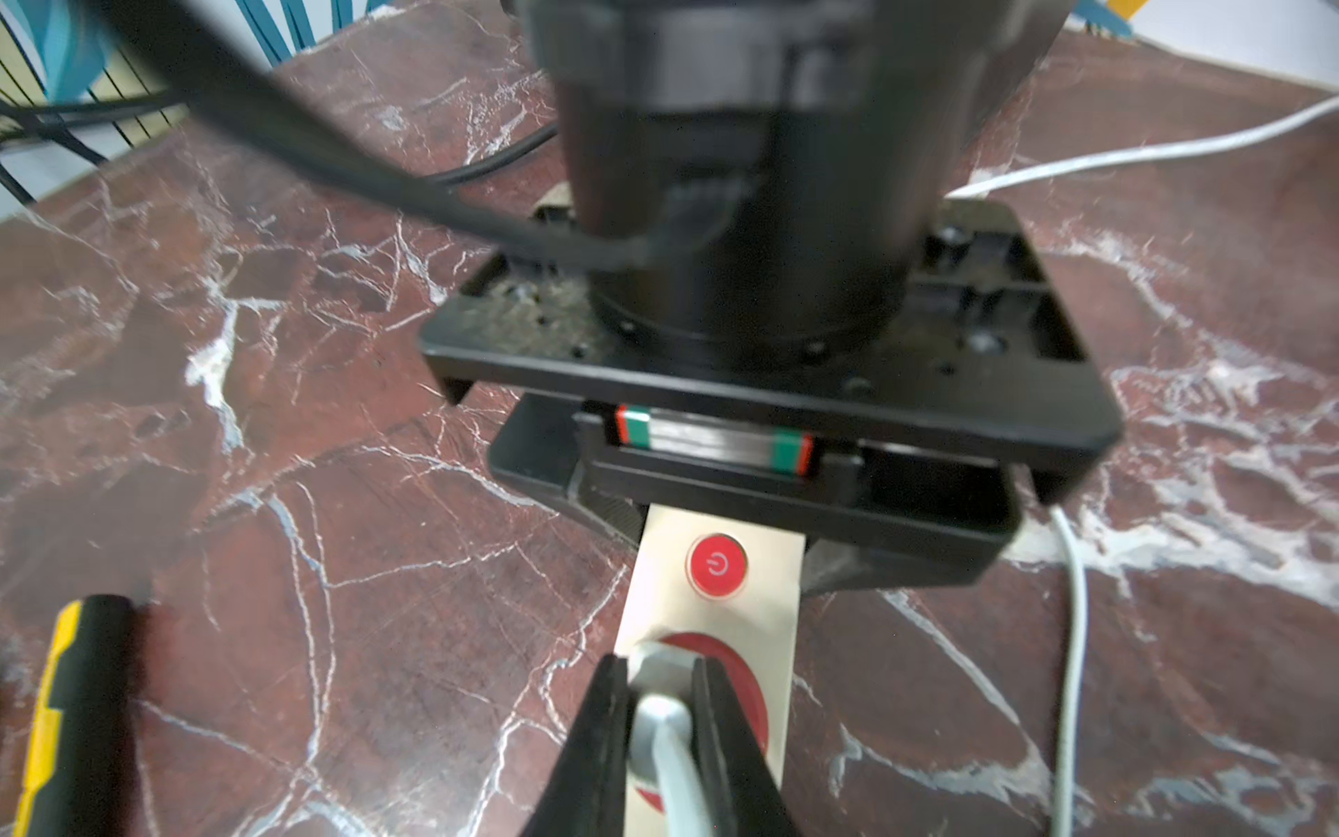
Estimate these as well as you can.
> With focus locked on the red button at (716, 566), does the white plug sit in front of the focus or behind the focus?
in front of the focus
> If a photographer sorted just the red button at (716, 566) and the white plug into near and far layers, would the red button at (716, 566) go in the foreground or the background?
the background
